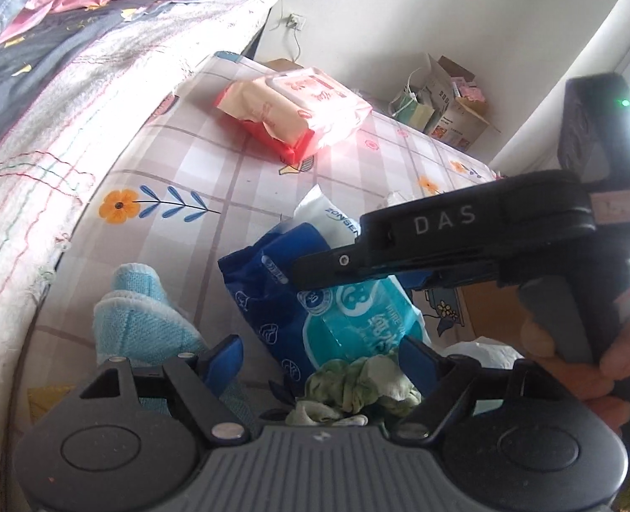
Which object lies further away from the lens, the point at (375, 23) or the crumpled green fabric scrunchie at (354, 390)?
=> the point at (375, 23)
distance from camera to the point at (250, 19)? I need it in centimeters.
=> 58.0cm
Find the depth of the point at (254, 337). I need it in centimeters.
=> 20.1cm
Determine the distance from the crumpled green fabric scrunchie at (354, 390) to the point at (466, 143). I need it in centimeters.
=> 186.3cm
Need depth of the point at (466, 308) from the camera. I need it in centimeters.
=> 29.2cm
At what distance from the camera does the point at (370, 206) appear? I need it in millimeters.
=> 328mm
